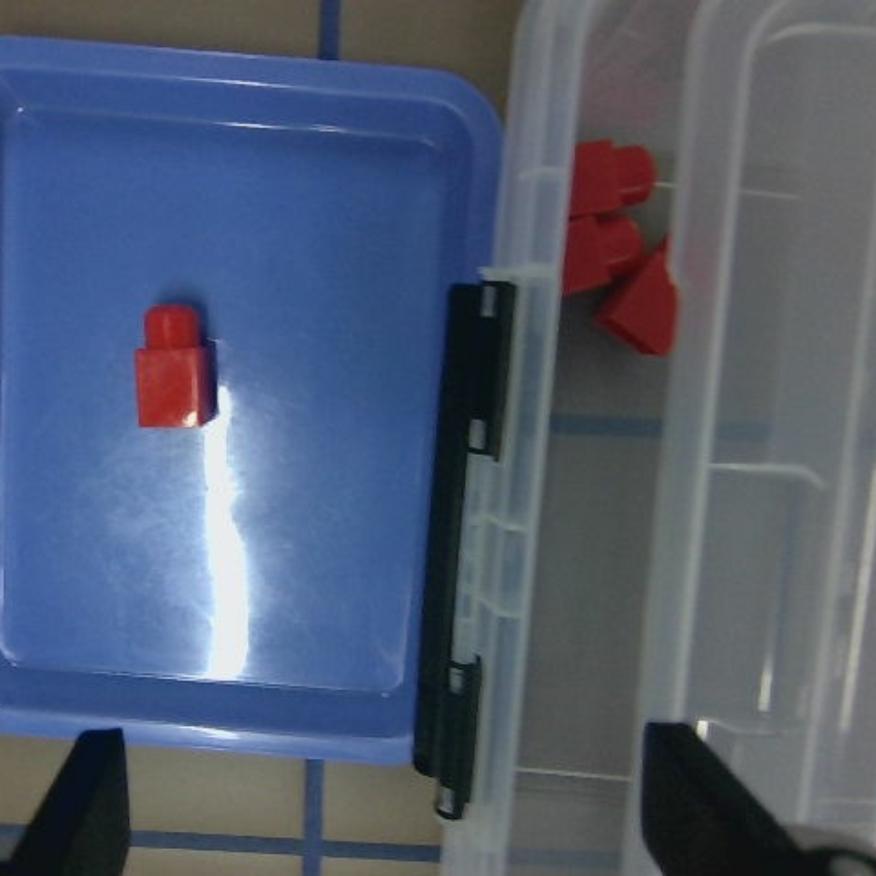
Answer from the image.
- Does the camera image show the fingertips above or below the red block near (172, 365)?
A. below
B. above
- A. below
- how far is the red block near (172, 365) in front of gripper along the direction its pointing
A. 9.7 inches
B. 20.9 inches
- A. 9.7 inches
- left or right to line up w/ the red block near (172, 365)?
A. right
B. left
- B. left
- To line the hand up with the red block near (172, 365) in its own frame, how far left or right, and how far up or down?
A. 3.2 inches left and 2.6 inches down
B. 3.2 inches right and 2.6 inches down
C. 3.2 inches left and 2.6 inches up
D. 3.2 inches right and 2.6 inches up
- C. 3.2 inches left and 2.6 inches up
